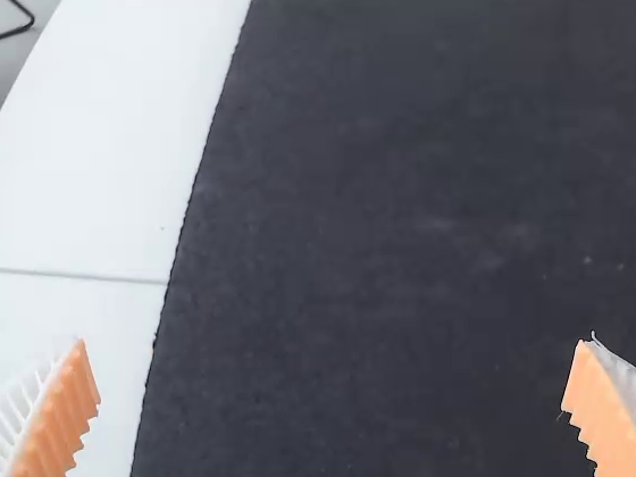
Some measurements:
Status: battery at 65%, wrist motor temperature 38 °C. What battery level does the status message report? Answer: 65%
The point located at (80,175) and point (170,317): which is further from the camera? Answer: the point located at (80,175)
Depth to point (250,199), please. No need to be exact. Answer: roughly 456 mm
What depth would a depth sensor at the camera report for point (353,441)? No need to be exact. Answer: roughly 359 mm
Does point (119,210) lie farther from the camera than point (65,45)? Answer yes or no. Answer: no
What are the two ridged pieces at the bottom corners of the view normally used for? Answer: Gripping and holding objects
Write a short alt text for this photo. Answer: Gripper fingers above a dark, flat surface
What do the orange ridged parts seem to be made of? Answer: They seem to be made of a flexible plastic or rubber.
